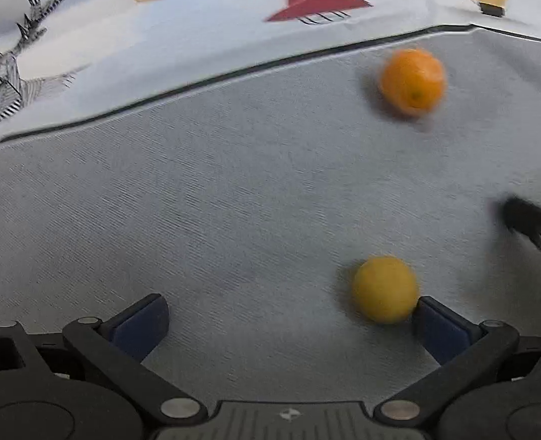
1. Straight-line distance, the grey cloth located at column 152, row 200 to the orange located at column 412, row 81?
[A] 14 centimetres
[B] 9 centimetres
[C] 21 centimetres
[A] 14 centimetres
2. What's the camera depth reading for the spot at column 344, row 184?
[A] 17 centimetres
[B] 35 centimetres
[A] 17 centimetres
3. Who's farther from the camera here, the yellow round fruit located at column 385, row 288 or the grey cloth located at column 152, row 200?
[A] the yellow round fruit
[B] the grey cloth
[B] the grey cloth
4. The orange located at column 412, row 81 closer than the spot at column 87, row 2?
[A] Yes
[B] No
[A] Yes
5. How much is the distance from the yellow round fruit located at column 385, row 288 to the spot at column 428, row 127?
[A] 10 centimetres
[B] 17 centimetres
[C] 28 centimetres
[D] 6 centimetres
[A] 10 centimetres
